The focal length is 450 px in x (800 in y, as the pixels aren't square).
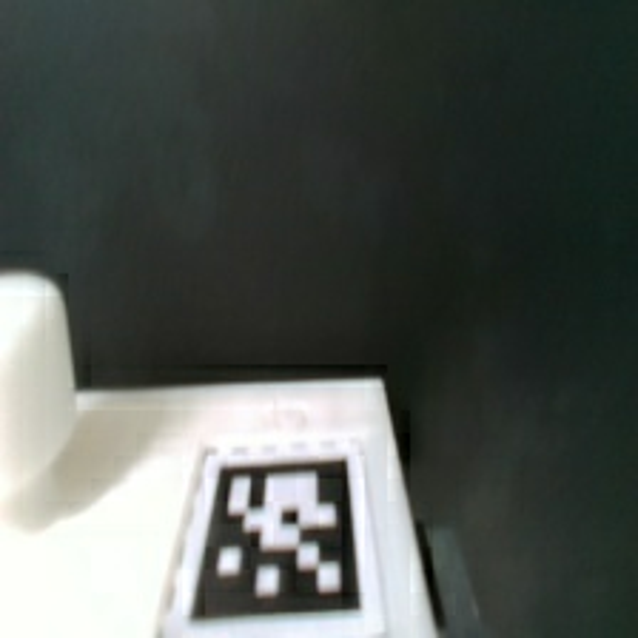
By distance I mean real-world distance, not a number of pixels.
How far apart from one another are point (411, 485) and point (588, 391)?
0.04 metres

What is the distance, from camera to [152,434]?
0.08 meters

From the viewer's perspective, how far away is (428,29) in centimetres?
8.4

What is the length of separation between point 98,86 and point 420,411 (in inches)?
2.88

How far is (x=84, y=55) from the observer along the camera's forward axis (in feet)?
0.28

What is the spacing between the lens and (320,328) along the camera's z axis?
0.09 meters

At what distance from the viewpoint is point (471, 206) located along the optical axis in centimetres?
8.9

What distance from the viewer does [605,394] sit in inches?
3.78

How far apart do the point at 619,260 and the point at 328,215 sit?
5.9 cm

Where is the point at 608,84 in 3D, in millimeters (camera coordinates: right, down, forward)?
(54, -25, 86)

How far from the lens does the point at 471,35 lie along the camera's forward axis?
84 mm

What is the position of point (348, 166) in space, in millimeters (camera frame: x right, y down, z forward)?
(5, -16, 88)

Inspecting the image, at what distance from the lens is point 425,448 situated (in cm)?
9.7

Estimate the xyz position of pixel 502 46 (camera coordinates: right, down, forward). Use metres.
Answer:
(0.034, -0.028, 0.085)

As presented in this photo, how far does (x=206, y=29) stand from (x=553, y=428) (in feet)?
0.28

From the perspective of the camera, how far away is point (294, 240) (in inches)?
3.54

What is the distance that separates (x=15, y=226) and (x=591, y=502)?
0.409 ft

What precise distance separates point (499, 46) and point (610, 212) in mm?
30
